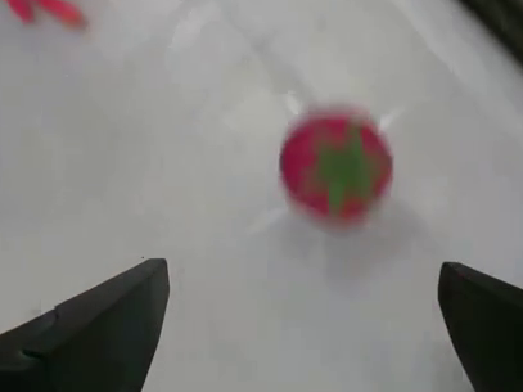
Q: If the photo is trimmed a little at a time from the bottom, which of the red fruit at (337, 161) or the red pepper at (54, 4) gets cut off first?
A: the red fruit
Q: If you packed items into a bag while scanning the picture left to right, would the red pepper at (54, 4) go in after the red fruit at (337, 161)?
A: no
Q: Judging by the camera image, is 'the gripper is not to the left of the red pepper at (54, 4)' true or false?
A: true
